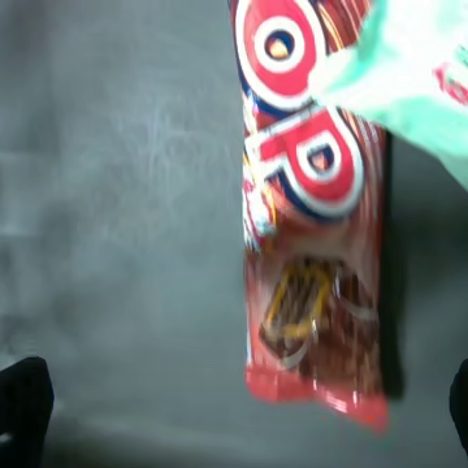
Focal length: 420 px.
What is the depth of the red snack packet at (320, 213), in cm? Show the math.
Physical size ≈ 4.3 cm
Edges: (242, 217), (383, 210)
Size in pixels = √((383 - 242)² + (217 - 210)²) = 141 px
Distance from the camera = focal length · physical size / size in pixels = 420 · 4.3 / 141 = 12.8 cm
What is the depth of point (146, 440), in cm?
18.3
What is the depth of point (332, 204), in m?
0.124
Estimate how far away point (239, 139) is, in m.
0.139
